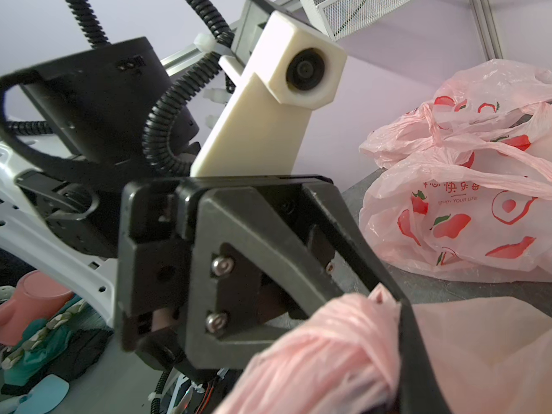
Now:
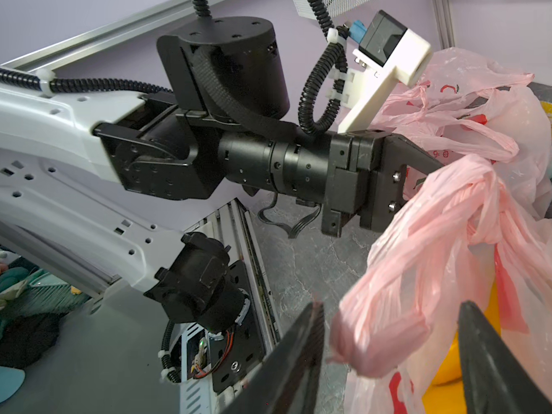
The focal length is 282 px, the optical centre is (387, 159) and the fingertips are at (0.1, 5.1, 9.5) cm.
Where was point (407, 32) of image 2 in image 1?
[272, 17]
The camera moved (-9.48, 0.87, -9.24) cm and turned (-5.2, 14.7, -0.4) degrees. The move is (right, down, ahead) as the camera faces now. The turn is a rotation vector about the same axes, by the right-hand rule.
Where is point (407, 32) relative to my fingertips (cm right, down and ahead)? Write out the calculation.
In image 1: (272, 17)
Lens distortion: small
Without the rotation = (272, 17) rotated by (5.2, -14.7, 0.4) degrees = (166, -45)
Disparity in x = 166 - 407 = -241 px
Pixels from centre = 166 - 387 = -221 px
Depth = (focal length · move right - pixels from centre · move ahead) / disparity = (282 · (-9.48) - (-221) · (-9.24)) / (-241) = (-2673.36 - 2042.04) / (-241) = -4715.4 / (-241) = 19.6 cm
Right of the camera ≈ 1.3 cm
Down from the camera ≈ -8.2 cm
Offset = (right, down, depth) - fingertips = (1.3, -8.2, 19.6) - (0.1, 5.1, 9.5) = (1.2, -13.3, 10.1) cm
Would the fingertips close on that exact spot? no
